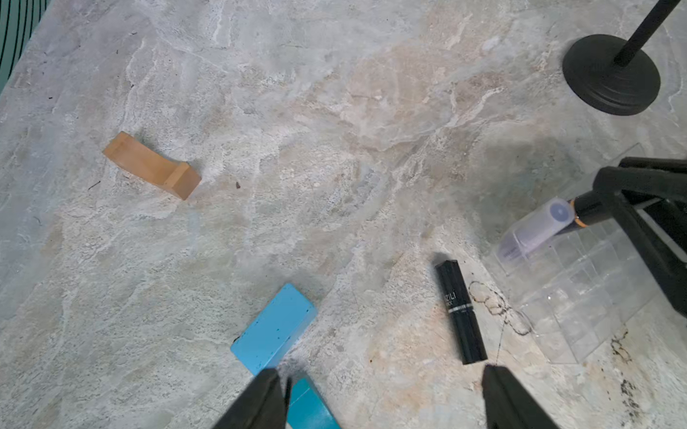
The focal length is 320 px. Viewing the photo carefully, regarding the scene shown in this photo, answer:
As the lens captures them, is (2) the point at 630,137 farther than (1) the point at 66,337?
Yes

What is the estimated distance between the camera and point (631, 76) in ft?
1.087

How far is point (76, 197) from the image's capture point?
0.326 meters

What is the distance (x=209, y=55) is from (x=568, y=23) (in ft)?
1.505

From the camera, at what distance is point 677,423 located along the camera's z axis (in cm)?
22.8

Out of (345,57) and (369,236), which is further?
(345,57)

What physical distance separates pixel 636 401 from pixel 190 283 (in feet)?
1.215

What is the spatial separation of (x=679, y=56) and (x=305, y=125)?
492 mm

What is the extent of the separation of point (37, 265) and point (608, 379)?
47.5 centimetres

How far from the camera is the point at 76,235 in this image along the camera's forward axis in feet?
1.023

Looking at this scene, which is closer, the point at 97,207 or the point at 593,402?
the point at 593,402

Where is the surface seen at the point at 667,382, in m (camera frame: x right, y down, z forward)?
(0.265, 0.129, 0.238)

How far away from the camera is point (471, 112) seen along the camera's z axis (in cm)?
34.5

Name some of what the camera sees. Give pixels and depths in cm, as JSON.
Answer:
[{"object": "black lipstick", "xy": [585, 210], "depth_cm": 20.1}, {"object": "blue block", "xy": [275, 331], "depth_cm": 24.5}, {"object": "lilac lipstick", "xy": [536, 230], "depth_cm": 22.5}, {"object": "organizer", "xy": [578, 301], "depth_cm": 26.4}, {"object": "wooden block", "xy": [152, 164], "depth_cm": 32.6}]

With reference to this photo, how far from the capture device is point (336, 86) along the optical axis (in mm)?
365

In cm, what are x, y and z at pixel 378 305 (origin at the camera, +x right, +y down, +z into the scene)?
(3.2, 7.1, 27.5)

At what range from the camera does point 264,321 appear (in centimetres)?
24.8

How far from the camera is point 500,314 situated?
10.48 inches
